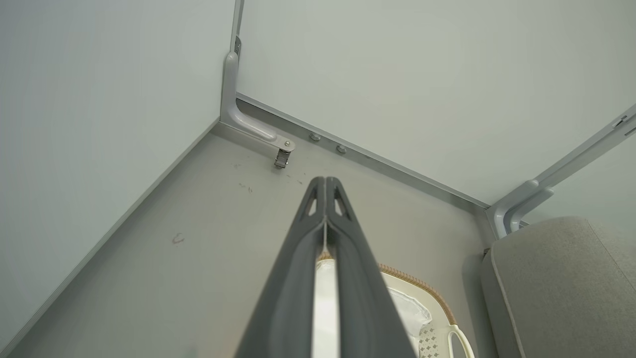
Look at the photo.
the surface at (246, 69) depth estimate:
65.8 centimeters
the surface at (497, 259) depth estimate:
58.9 centimeters
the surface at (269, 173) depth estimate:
66.4 centimeters
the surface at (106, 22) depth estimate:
22.4 centimeters
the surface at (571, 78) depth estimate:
52.9 centimeters
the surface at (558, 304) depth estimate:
43.0 centimeters
